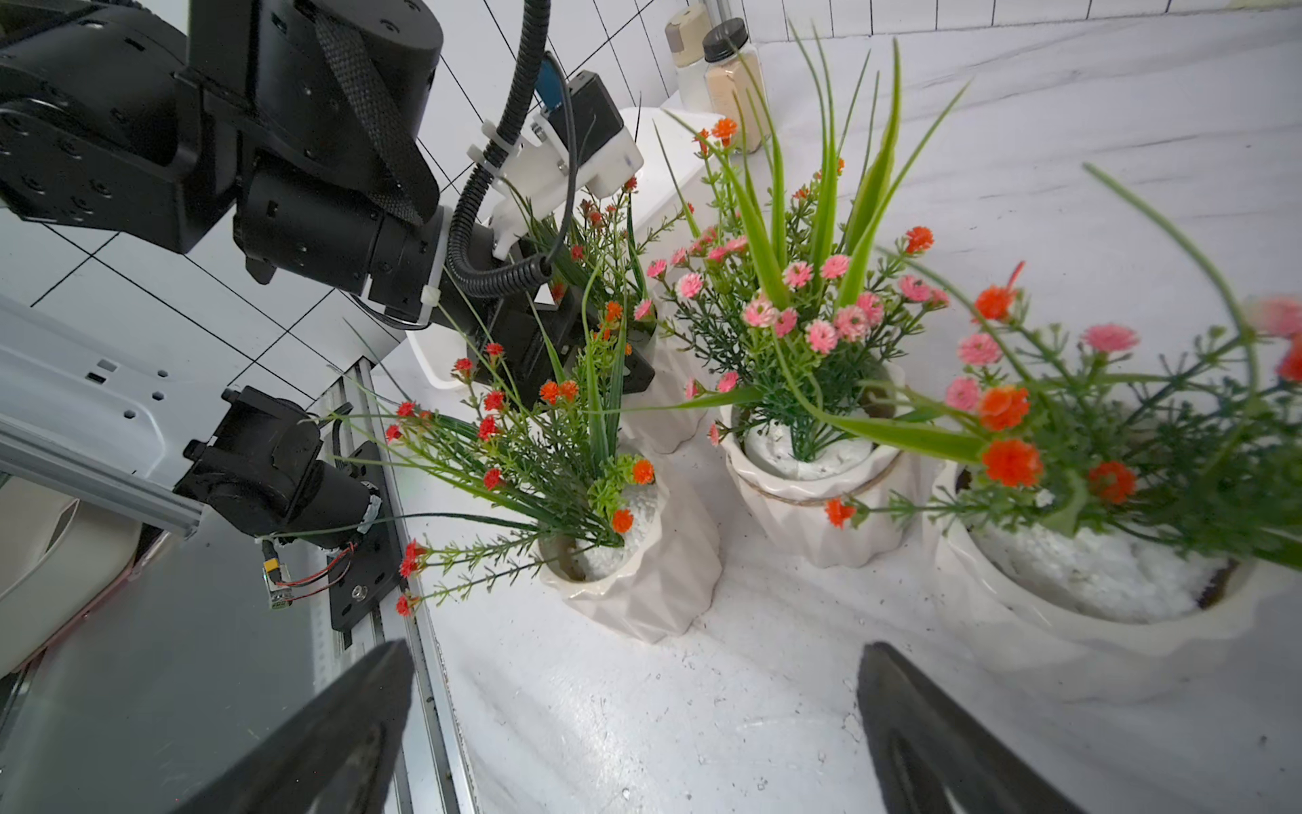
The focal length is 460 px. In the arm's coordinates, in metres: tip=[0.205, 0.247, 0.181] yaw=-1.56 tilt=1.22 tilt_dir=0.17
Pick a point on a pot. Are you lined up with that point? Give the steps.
Pot: at (648, 600)
Spot straight below the gripper: (781, 762)
Offset right in the picture: about -0.042 m
Offset up in the picture: about 0.055 m
Picture right, in the arm's axes = (cos(yaw), sin(yaw)) = (cos(-1.56), sin(-1.56)) = (0.011, -1.000)
Picture up, in the arm's axes = (-sin(yaw), cos(yaw)) = (1.000, 0.011)
Move = offset right * picture right + offset up * picture up = -0.042 * (0.011, -1.000) + 0.055 * (1.000, 0.011) = (0.055, 0.043) m
Goal = tip + move = (0.205, 0.247) + (0.055, 0.043) = (0.260, 0.290) m
Length of the move = sqrt(0.055^2 + 0.043^2) = 0.070 m
Lined up (within 0.02 m)? 0.070 >= 0.02, so no
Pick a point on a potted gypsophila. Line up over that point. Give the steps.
Potted gypsophila: at (852, 298)
Spot straight below the gripper: (781, 762)
Offset right in the picture: about 0.070 m
Offset up in the picture: about 0.098 m
Picture right, in the arm's axes = (cos(yaw), sin(yaw)) = (cos(-1.56), sin(-1.56)) = (0.011, -1.000)
Picture up, in the arm's axes = (-sin(yaw), cos(yaw)) = (1.000, 0.011)
Move = offset right * picture right + offset up * picture up = 0.070 * (0.011, -1.000) + 0.098 * (1.000, 0.011) = (0.099, -0.069) m
Goal = tip + move = (0.205, 0.247) + (0.099, -0.069) = (0.304, 0.178) m
Length of the move = sqrt(0.099^2 + (-0.069)^2) = 0.121 m
Already lined up (within 0.02 m)? 0.121 >= 0.02, so no
